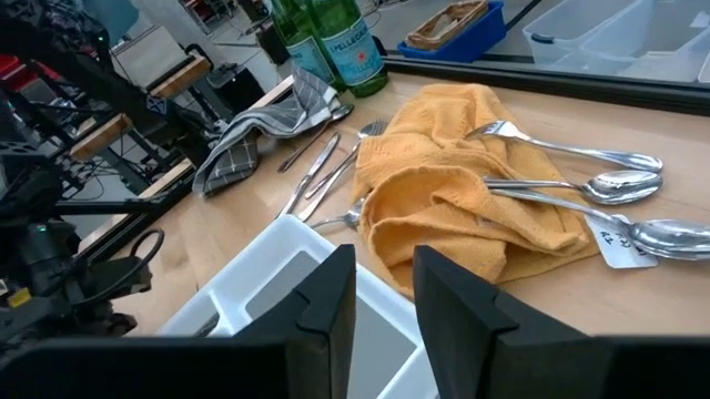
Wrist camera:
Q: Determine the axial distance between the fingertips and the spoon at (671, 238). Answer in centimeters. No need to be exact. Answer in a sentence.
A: The approach-axis offset between the TCP and the spoon at (671, 238) is 13 cm.
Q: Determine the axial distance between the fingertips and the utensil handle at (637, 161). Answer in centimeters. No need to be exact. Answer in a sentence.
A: The approach-axis offset between the TCP and the utensil handle at (637, 161) is 22 cm.
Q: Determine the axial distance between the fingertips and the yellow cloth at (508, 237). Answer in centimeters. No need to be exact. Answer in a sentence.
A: The approach-axis offset between the TCP and the yellow cloth at (508, 237) is 16 cm.
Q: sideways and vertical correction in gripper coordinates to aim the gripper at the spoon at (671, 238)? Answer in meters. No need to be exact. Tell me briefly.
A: Move 0.22 m right and 0.06 m down.
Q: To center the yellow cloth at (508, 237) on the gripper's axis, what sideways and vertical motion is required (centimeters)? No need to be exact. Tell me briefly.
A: It's 11 cm right and 7 cm down.
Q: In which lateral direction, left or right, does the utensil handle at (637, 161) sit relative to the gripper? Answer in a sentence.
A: In the photo, the utensil handle at (637, 161) is found to the right of the gripper.
